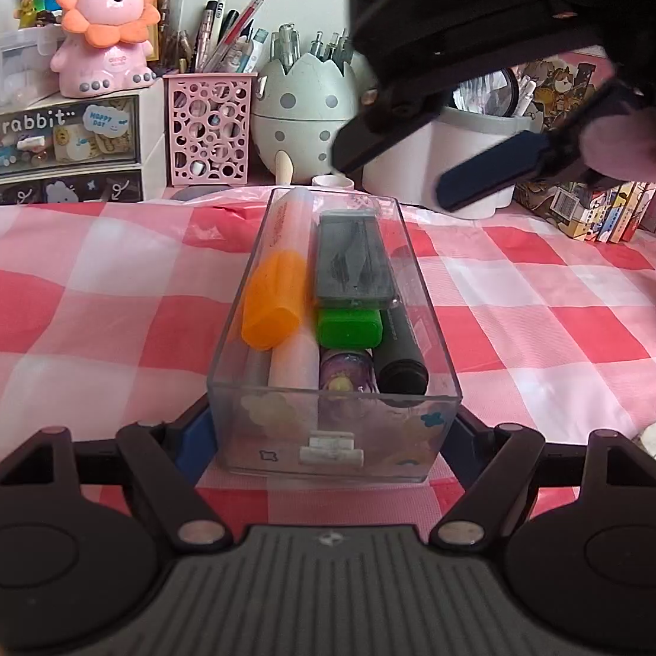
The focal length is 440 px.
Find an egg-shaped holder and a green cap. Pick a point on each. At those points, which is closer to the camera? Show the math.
Egg-shaped holder: pixel (306, 108), depth ~ 31.1 cm
Green cap: pixel (348, 327), depth ~ 15.5 cm
Comparison: 15.5 < 31.1
Closer to the camera: green cap
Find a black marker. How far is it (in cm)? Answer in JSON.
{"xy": [404, 357], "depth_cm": 14.5}
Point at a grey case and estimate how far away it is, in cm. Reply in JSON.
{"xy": [354, 262], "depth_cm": 18.2}
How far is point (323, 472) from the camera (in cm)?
13.1
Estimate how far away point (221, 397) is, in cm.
11.8
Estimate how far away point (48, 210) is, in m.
0.23
